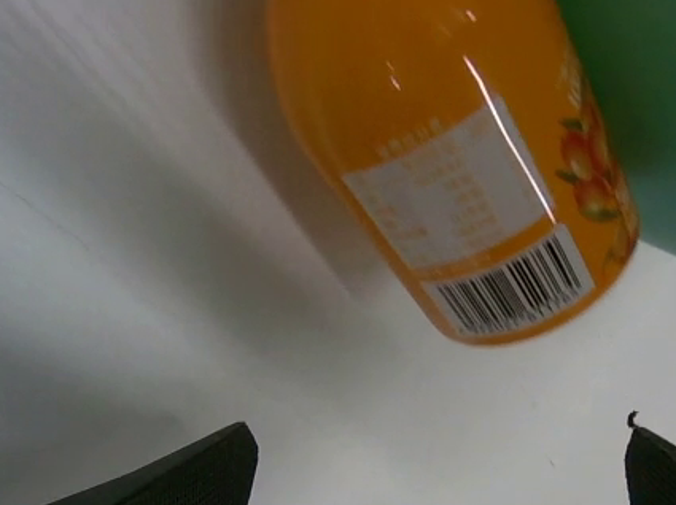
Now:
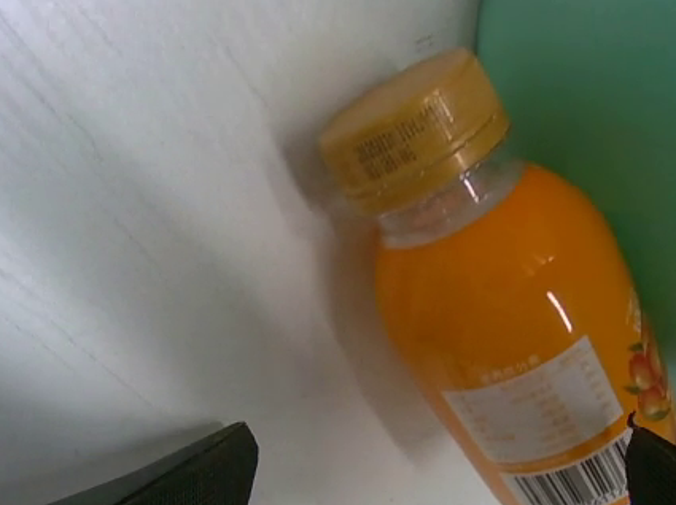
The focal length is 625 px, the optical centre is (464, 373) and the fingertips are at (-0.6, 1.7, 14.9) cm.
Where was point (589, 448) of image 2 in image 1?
[515, 246]
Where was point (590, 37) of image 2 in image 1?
out of view
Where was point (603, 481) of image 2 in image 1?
[536, 290]
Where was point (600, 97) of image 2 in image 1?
out of view
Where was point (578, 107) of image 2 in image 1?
out of view
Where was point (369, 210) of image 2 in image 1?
out of view
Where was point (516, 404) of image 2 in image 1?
[422, 186]
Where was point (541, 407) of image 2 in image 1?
[452, 190]
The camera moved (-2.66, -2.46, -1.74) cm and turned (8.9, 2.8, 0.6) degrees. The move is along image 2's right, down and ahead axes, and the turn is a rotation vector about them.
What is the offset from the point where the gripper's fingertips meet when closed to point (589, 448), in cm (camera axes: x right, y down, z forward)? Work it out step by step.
Match in image 1: (515, 246)
Lens distortion: small
Corrected for the turn = (515, 246) rotated by (-8.9, -2.8, -0.6) degrees = (483, 345)
Parallax in x = 483 − 589 = -106 px
Pixels from centre = 483 − 464 = 19 px
Depth = (focal length × move right − pixels from centre × move ahead) ÷ parallax = (625 × (-2.66) − 19 × (-1.74)) ÷ (-106) = (-1662.5 − (-33.06)) ÷ (-106) = -1629.44 ÷ (-106) = 15.4 cm
Right of the camera = (x − centre x) × depth ÷ focal length = (589 − 464) × 15.4 ÷ 625 = 3.1 cm
Down from the camera = (y − centre y) × depth ÷ focal length = (448 − 373) × 15.4 ÷ 625 = 1.8 cm
From the fingertips = (right, down, depth) − fingertips = (3.1, 1.8, 15.4) − (-0.6, 1.7, 14.9) = (3.7, 0.1, 0.5) cm
Between the fingers? maybe
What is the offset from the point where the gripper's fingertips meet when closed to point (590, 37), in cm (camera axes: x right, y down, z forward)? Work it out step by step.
Match in image 1: out of view, so can't triangulate
Estimated depth ≈ 14.1 cm
Right of the camera = (x − centre x) × depth ÷ focal length = (590 − 464) × 14.1 ÷ 625 = 2.8 cm
Down from the camera = (y − centre y) × depth ÷ focal length = (37 − 373) × 14.1 ÷ 625 = -7.6 cm
From the fingertips = (right, down, depth) − fingertips = (2.8, -7.6, 14.1) − (-0.6, 1.7, 14.9) = (3.4, -9.3, -0.8) cm
Between the fingers? no
